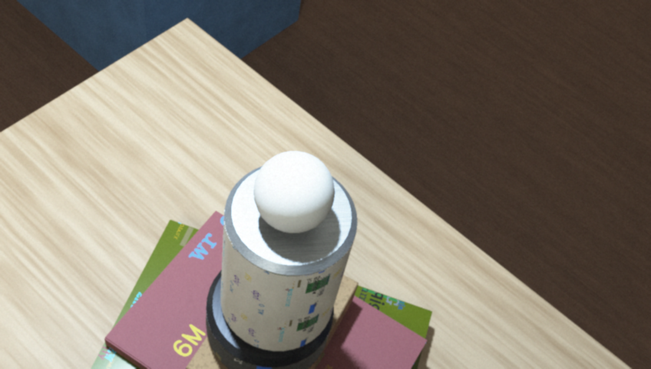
If you measured from the camera, would the ball at pixel (294, 192) or the spot at (391, 320) be closer? -> the ball at pixel (294, 192)
What's the camera's distance to the can at pixel (282, 270) in inches? -> 16.3 inches
Which would the camera see as farther away: the spot at (165, 242) or the spot at (325, 298)? -> the spot at (165, 242)
